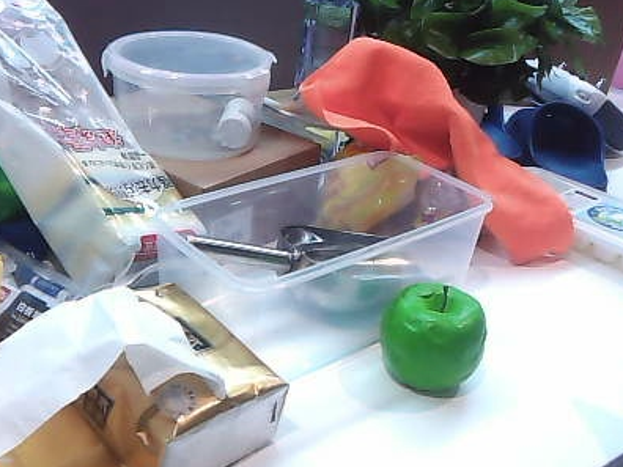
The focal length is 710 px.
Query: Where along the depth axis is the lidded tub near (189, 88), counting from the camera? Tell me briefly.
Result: Maybe 0.631m.
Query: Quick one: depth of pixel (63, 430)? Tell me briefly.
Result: Depth: 0.455m.
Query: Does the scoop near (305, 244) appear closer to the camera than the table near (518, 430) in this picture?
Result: Nope.
